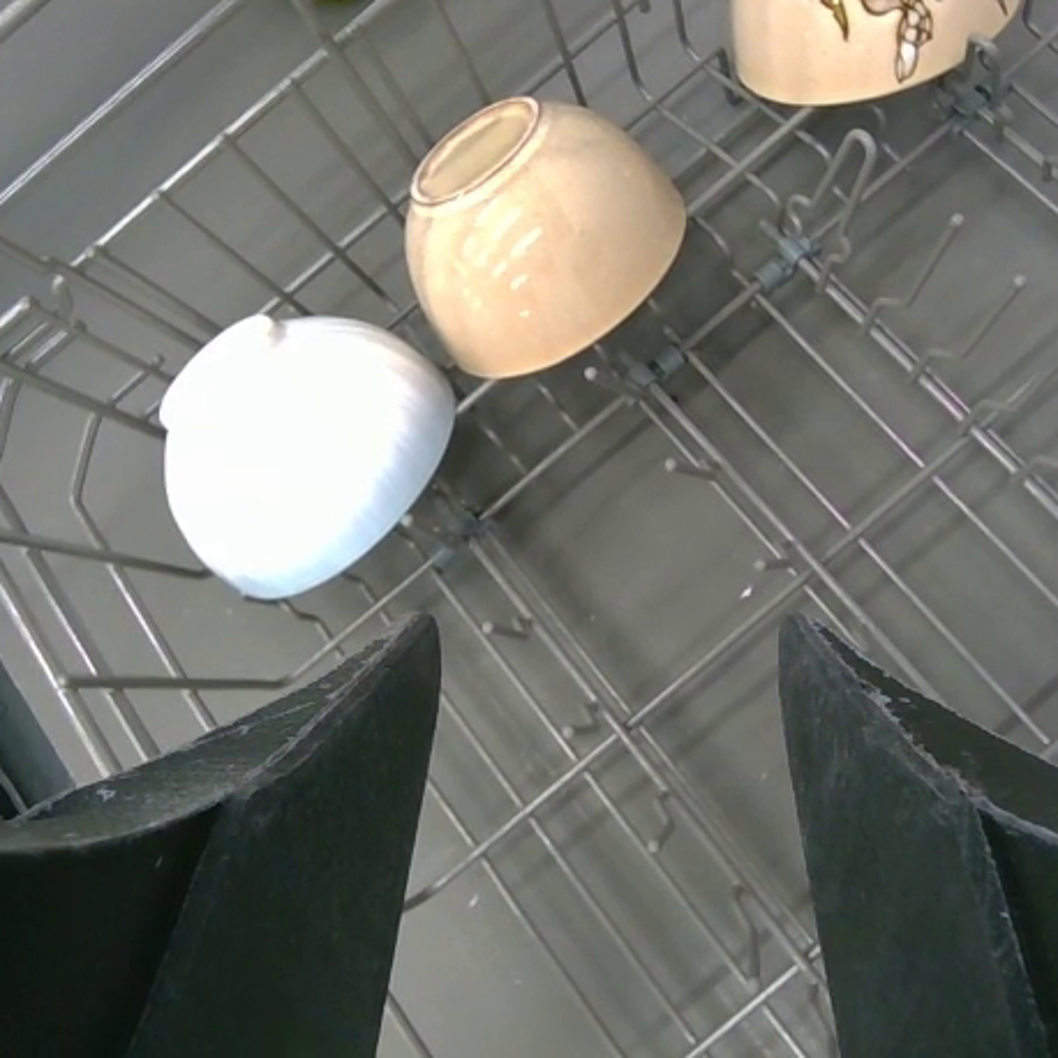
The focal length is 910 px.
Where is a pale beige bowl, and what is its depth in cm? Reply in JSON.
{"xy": [546, 227], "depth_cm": 31.8}
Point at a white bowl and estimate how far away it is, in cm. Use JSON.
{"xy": [310, 423], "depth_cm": 31.2}
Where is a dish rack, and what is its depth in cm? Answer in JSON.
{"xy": [987, 386], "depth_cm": 39.8}
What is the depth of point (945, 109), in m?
0.414
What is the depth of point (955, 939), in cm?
7.3
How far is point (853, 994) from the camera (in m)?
0.104
